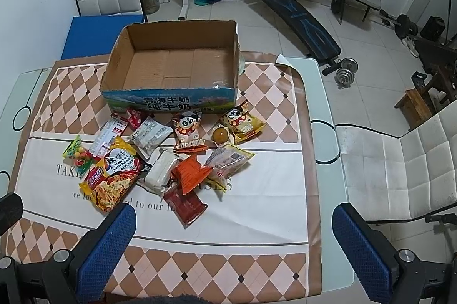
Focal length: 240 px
(1) How wide is the dark red packet near column 188, row 206, so I know how far to open the claw, in cm? Answer in JSON.
Solution: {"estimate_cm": 9.6}
(2) Who is nearer to the camera, the empty cardboard box or the yellow-red noodle pack? Answer in JSON.
Solution: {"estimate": "yellow-red noodle pack"}
(3) What's the distance from my viewpoint to the green candy bag, in cm? Answer in JSON.
Solution: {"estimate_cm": 53.0}
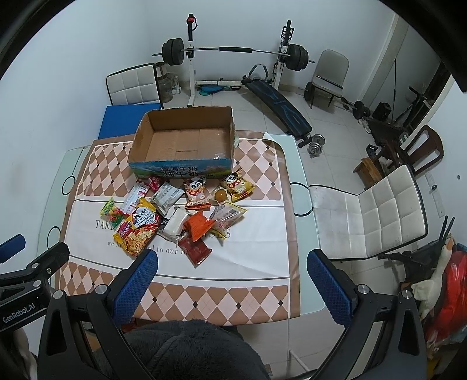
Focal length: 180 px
(4) What's the distance from my viewpoint to the orange packet near column 198, row 224, in cm? Answer in JSON.
Solution: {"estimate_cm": 50.7}
